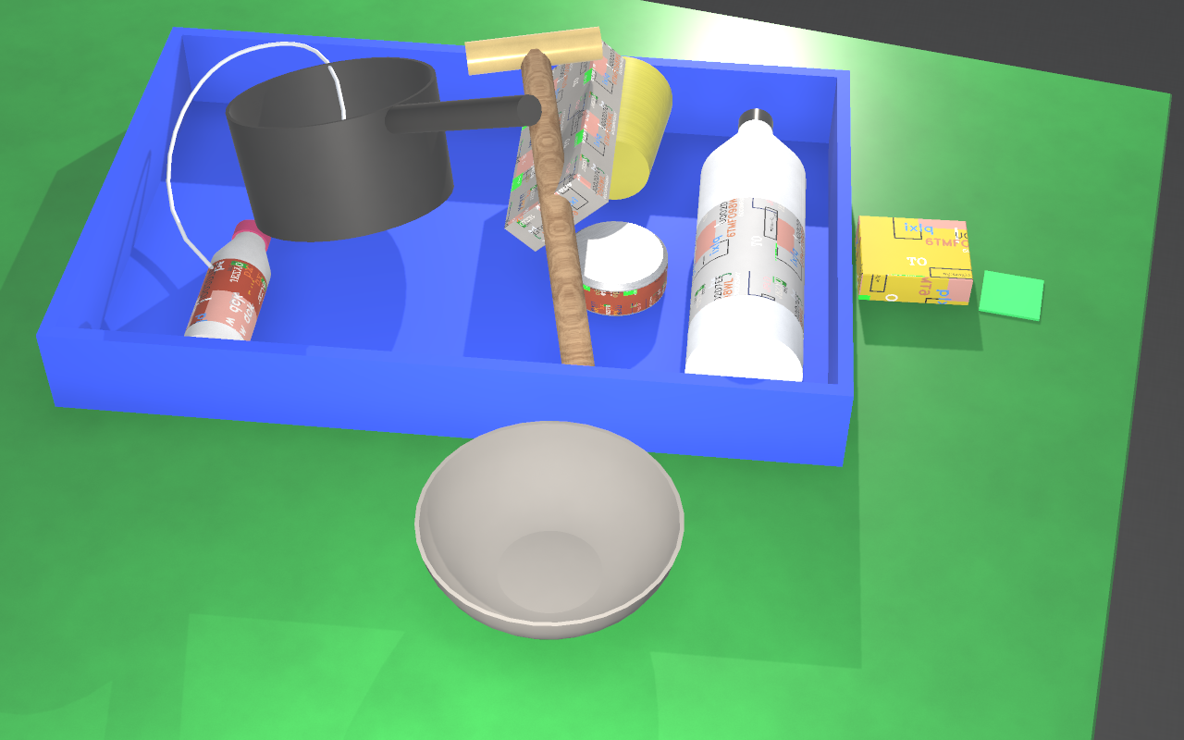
<question>The hammer near [549, 165]: less than 0.72m from camera?</question>
<answer>no</answer>
<question>Please compute the straight-line distance between the bottle near [233, 287] and the can near [621, 267].</question>
<answer>0.31m</answer>
<question>Camera-to-can near [621, 267] range?</question>
<answer>1.48m</answer>
